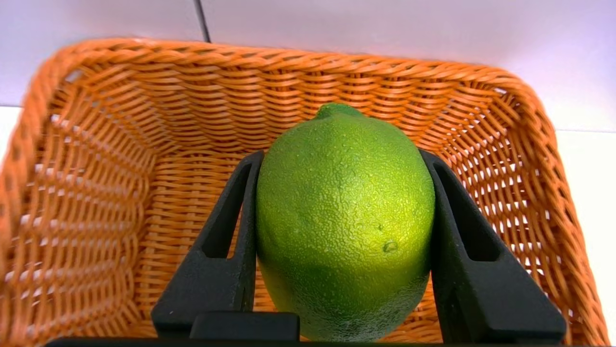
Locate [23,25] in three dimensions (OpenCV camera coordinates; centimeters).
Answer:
(-15.3, -8.0, 16.5)

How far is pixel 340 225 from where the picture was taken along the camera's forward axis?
84mm

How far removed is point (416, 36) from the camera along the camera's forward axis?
6.98 inches

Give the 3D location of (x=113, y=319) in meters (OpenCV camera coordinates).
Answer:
(-0.115, 0.084, 0.181)

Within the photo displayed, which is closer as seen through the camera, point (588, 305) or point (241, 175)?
point (241, 175)

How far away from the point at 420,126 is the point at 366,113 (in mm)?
44

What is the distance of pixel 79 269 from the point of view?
0.167 m

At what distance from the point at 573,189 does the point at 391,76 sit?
218 millimetres

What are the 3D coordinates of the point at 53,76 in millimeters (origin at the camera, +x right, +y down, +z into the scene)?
(-131, -51, 158)

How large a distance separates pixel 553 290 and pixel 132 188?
0.263m

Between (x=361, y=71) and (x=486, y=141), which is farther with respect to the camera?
(x=486, y=141)

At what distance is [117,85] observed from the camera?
181mm

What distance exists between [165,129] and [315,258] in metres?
0.175

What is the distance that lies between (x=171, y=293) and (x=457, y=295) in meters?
0.071

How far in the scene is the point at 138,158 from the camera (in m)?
0.215

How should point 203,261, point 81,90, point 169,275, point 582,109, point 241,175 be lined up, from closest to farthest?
point 203,261, point 241,175, point 81,90, point 169,275, point 582,109

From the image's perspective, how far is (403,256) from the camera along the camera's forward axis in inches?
3.47

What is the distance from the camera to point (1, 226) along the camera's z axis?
0.440ft

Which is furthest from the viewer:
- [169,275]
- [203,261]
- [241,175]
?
[169,275]

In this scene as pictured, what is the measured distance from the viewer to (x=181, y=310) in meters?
0.069

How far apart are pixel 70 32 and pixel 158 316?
178mm

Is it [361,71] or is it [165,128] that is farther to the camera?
[165,128]

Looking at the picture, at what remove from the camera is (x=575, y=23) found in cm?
16.9
